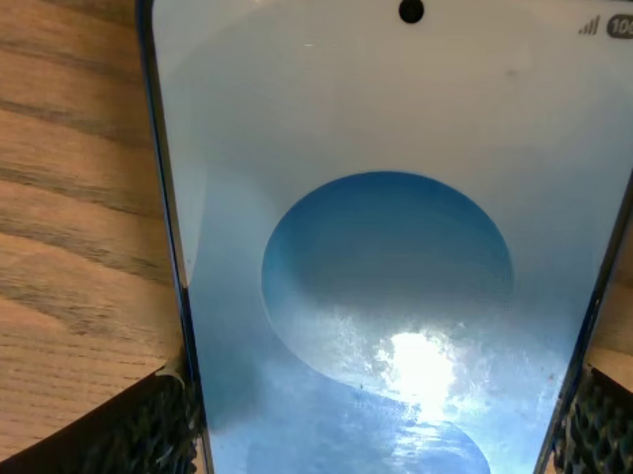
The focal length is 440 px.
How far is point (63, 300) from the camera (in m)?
0.088
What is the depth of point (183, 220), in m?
0.070
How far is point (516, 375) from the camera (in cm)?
8.2
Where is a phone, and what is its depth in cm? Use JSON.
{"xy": [408, 129], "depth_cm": 6.3}
